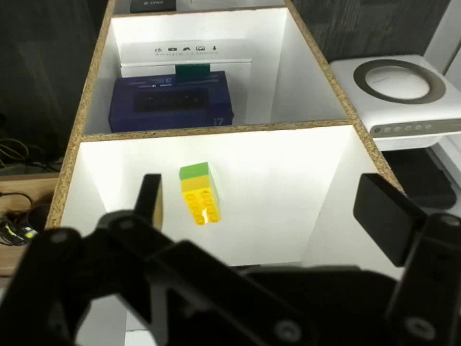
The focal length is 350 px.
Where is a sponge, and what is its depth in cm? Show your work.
Pixel: (201, 194)
Opposite edges: (192, 165), (205, 223)
Apparent span = sqrt((205 - 192)**2 + (223 - 165)**2) = 59 px
Actual span ~ 6.6 cm
Depth = focal length * actual span / apparent span = 350 * 6.6 / 59 = 39.2 cm
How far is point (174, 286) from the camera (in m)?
0.088
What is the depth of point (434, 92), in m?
1.450
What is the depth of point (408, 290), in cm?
7.7
